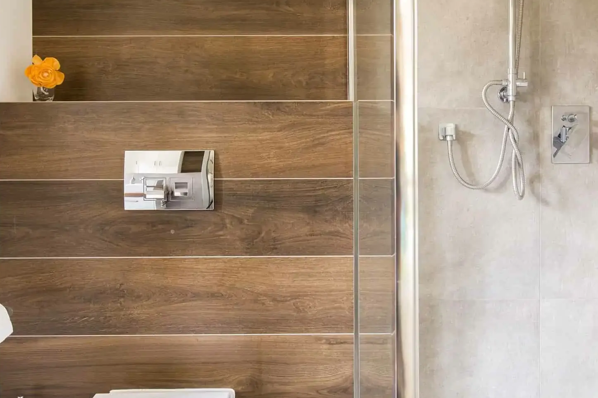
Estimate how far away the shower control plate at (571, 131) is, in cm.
199.1
